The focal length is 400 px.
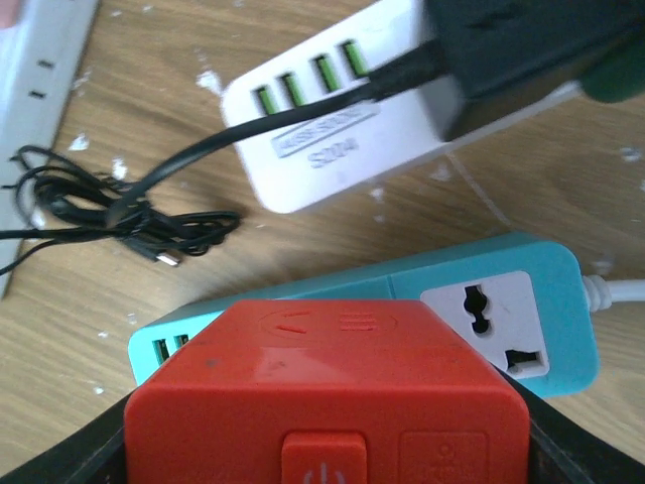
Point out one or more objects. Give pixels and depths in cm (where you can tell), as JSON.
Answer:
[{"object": "white USB strip", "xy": [302, 166], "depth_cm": 12.9}, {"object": "teal power strip", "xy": [484, 292], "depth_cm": 12.3}, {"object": "tangled black cable", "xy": [131, 212]}]

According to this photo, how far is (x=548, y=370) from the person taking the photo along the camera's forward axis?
121mm

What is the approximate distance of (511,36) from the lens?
0.233 ft

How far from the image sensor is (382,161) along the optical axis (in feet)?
0.409

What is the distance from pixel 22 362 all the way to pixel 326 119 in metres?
0.196

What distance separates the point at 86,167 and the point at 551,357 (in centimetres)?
20.1

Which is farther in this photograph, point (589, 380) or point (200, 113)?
point (200, 113)

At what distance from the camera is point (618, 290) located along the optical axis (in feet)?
0.461

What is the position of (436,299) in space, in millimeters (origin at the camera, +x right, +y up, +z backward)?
(36, -18, -126)

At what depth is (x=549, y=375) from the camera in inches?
4.78

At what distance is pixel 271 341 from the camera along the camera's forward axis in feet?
0.254

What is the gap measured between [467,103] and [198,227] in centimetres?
10.9

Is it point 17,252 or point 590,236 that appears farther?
point 17,252

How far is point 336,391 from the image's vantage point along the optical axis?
0.056 m

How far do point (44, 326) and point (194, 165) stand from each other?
11.3 cm

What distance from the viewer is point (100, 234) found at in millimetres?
129

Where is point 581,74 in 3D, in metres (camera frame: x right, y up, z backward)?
(0.060, 0.040, -0.091)

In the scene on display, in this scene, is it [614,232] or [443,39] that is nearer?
[443,39]
